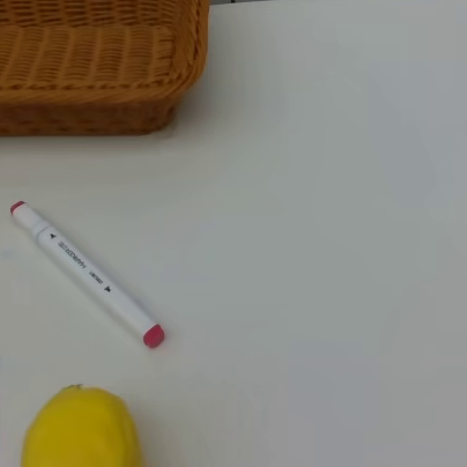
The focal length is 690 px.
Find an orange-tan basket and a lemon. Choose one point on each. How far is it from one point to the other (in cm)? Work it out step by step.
Orange-tan basket: at (34, 44), depth ≈ 62.0 cm
Lemon: at (84, 427), depth ≈ 33.7 cm
Difference across the image ≈ 26.3 cm
Depth difference = 62.0 − 33.7 = 28.3 cm
Straight-line distance = √(difference across the image² + depth difference²) = √(26.3² + 28.3²) = 38.6 cm
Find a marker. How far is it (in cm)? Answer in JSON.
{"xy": [46, 236], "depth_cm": 45.7}
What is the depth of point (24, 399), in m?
0.402
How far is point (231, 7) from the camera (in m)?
0.646
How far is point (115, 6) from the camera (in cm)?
61.9
